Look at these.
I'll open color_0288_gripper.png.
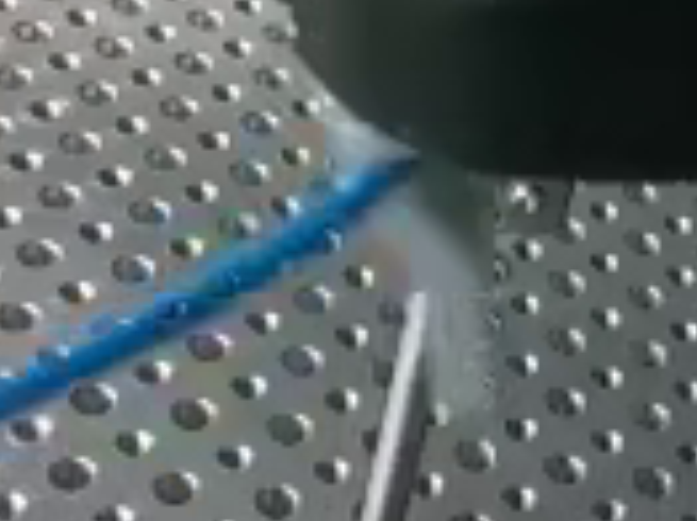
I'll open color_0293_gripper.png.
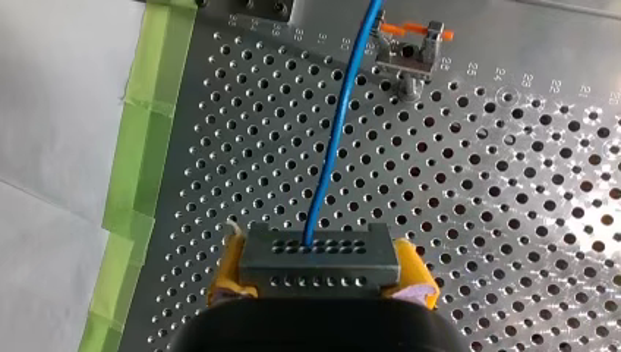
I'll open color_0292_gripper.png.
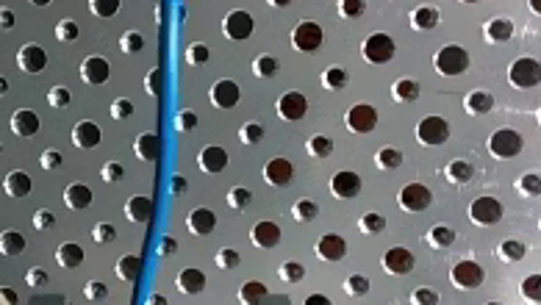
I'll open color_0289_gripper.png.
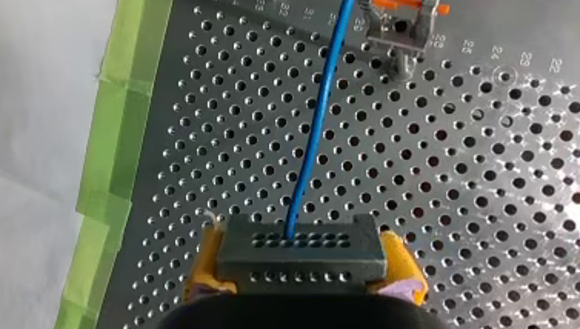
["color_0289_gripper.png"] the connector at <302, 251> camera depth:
114 millimeters.
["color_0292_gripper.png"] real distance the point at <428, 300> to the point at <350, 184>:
43 millimeters.
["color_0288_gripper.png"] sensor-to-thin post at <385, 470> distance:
290 millimeters.
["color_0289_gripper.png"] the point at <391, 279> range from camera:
114 millimeters.
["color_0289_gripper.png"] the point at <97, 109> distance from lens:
407 millimeters.
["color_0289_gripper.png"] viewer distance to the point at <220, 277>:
114 millimeters.
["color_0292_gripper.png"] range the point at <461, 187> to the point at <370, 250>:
32 millimeters.
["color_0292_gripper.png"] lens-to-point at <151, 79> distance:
252 millimeters.
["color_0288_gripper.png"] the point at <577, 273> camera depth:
397 millimeters.
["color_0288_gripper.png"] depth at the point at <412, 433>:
283 millimeters.
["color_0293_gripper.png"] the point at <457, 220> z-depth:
344 millimeters.
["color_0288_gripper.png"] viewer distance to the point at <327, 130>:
425 millimeters.
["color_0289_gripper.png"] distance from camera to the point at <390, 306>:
81 millimeters.
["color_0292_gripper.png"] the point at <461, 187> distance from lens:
255 millimeters.
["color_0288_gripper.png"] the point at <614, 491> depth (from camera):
346 millimeters.
